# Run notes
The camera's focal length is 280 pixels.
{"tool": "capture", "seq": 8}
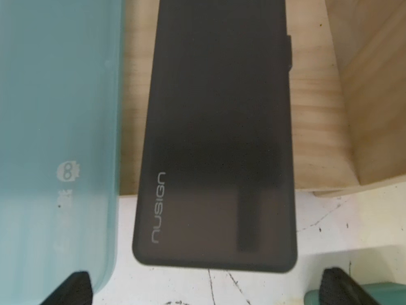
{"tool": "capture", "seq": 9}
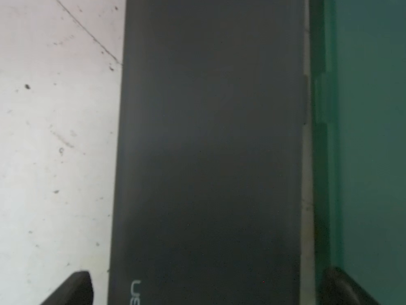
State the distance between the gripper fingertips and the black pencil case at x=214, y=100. It's 6.1 centimetres.
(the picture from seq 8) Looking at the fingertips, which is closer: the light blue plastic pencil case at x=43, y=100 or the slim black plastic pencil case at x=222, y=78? The slim black plastic pencil case.
